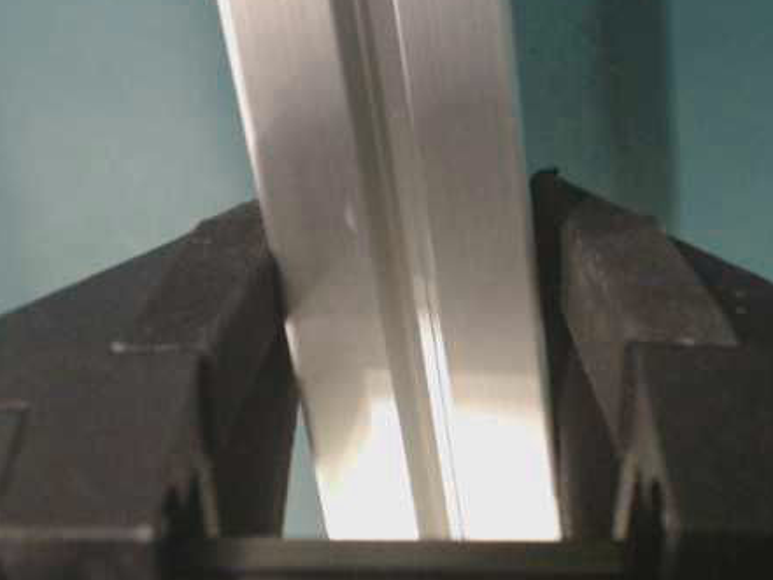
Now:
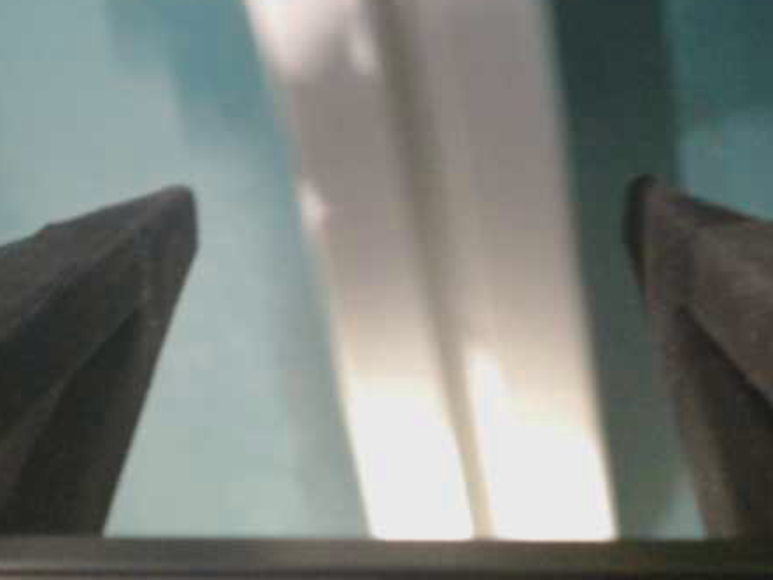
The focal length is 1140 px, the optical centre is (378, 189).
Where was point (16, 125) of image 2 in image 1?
out of view
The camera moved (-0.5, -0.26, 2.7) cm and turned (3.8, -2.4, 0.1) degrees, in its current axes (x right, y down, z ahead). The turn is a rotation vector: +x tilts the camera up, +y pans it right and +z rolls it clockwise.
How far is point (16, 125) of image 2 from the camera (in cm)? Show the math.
Match in image 1: out of view, so can't triangulate
Estimated depth ≈ 18.2 cm
